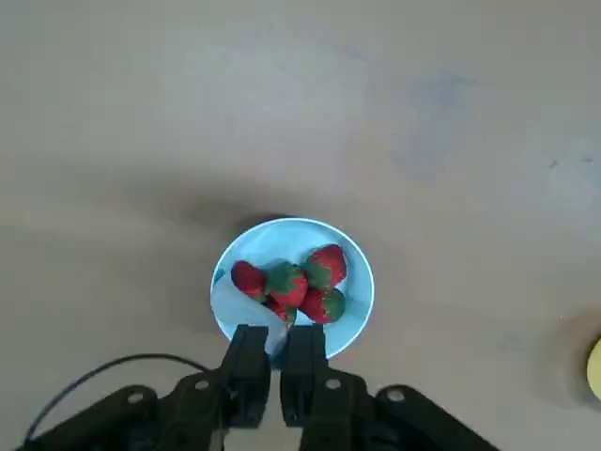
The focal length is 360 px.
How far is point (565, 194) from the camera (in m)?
0.33
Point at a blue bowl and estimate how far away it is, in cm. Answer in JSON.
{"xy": [286, 239], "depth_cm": 29.2}
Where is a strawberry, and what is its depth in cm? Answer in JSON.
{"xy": [324, 268], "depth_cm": 27.4}
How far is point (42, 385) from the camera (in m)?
0.31
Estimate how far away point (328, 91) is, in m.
0.28
